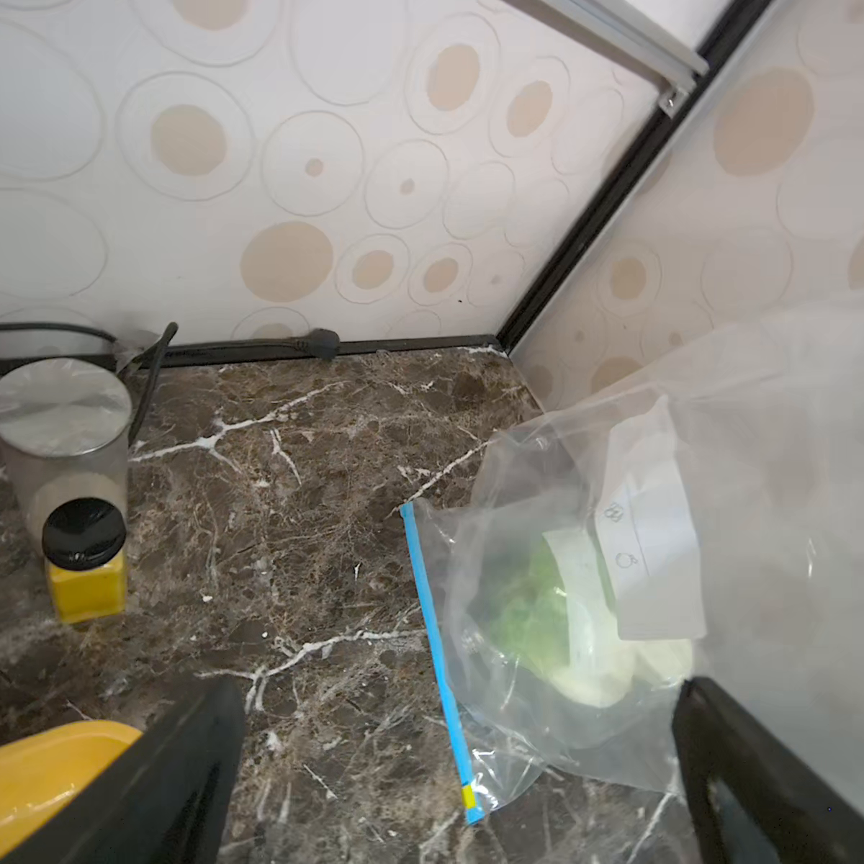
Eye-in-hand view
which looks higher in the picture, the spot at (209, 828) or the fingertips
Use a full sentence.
The fingertips are higher in the picture.
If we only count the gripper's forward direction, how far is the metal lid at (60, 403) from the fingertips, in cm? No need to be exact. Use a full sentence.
To be level with the metal lid at (60, 403), the gripper must still advance 21 cm.
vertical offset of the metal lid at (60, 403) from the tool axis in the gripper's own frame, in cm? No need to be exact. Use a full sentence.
The up/down offset of the metal lid at (60, 403) from the tool axis, in the end effector's frame, is 3 cm down.
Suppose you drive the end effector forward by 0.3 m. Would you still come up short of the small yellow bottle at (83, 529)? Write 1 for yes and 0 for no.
0
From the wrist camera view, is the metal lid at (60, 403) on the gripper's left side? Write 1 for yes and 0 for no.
1
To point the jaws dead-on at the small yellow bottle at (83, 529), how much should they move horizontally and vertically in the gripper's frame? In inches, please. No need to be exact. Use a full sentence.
The alignment correction needed for the small yellow bottle at (83, 529) in the gripper's frame is 9 in left and 4 in down.
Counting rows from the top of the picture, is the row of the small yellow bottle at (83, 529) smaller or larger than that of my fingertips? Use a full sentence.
The row number is smaller for the small yellow bottle at (83, 529).
